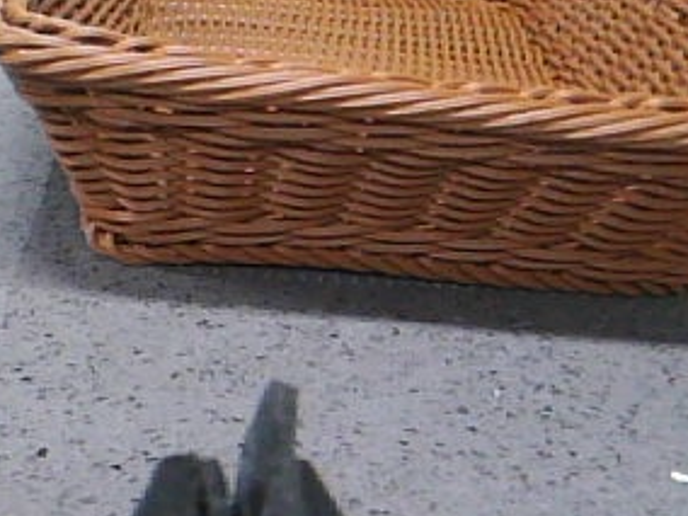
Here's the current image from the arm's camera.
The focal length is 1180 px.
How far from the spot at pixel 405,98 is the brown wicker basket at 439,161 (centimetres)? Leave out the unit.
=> 2.2
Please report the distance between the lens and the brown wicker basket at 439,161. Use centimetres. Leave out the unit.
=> 28.6
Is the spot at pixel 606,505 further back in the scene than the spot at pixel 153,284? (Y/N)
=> N
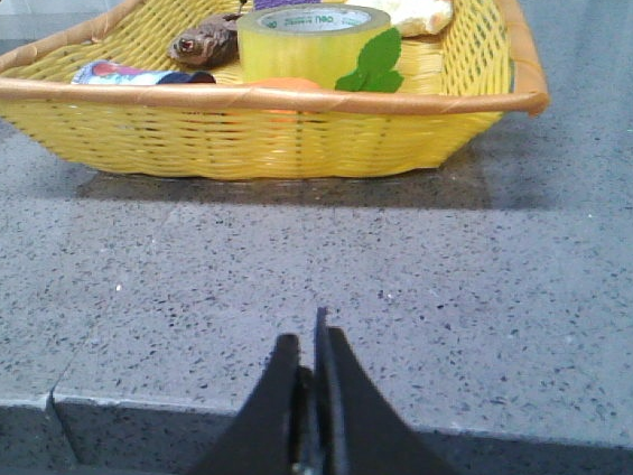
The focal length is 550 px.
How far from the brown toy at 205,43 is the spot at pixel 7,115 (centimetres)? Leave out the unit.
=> 20.5
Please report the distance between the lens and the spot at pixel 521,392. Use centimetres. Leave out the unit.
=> 18.5
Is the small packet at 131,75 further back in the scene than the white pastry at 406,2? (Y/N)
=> N
